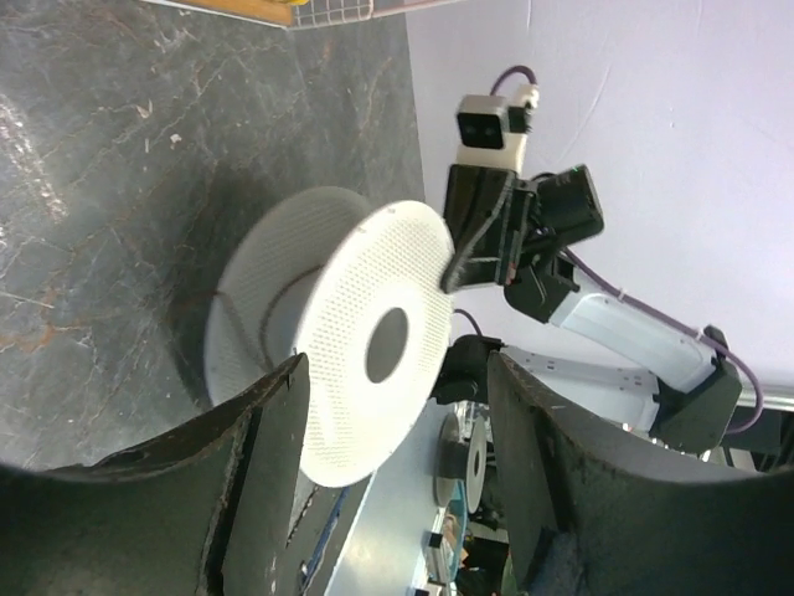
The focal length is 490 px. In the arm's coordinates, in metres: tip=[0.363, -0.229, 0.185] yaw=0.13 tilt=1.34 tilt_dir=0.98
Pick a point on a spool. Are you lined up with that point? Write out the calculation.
Spool: at (331, 279)
Going straight down, the gripper lands at: (13, 339)
Offset right in the picture ≈ 0.088 m
Offset up in the picture ≈ 0.025 m
Picture right, in the arm's axes = (cos(yaw), sin(yaw)) = (cos(0.13), sin(0.13)) = (0.992, 0.130)
Picture up, in the arm's axes = (-sin(yaw), cos(yaw)) = (-0.130, 0.992)
Move = offset right × picture right + offset up × picture up = 0.088 × (0.992, 0.130) + 0.025 × (-0.130, 0.992) = (0.084, 0.036) m
Goal = tip + move = (0.363, -0.229) + (0.084, 0.036) = (0.447, -0.193) m
Length of the move = √(0.084² + 0.036²) = 0.091 m
Lined up (within 0.02 m)? 0.091 ≥ 0.02, so no
